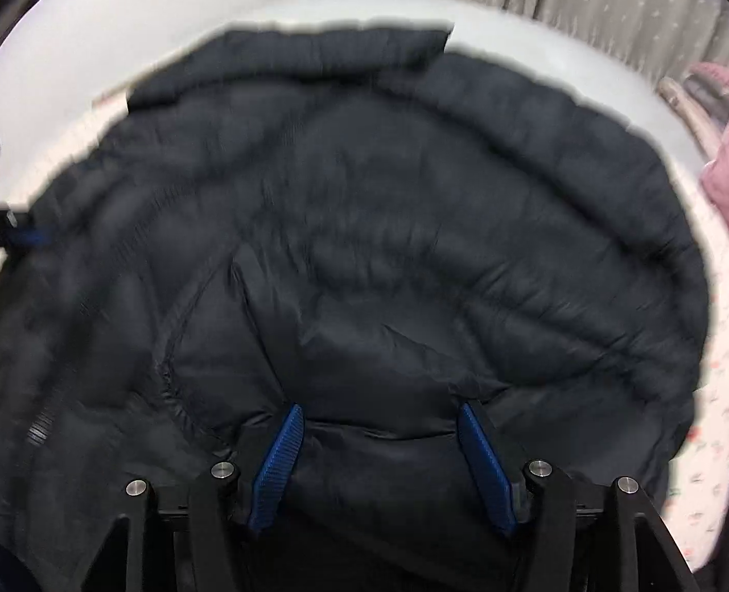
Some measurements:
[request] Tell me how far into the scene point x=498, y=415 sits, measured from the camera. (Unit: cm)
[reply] Approx. 9.1 centimeters.
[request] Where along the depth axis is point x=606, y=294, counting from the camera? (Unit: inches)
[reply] Approx. 4.2 inches.
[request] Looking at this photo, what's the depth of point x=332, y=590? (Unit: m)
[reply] Approx. 0.064 meters.
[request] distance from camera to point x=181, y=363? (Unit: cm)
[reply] Approx. 10.0 centimeters.
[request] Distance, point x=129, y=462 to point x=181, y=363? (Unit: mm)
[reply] Approx. 47 millimeters.
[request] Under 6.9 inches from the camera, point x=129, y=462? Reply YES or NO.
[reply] YES.
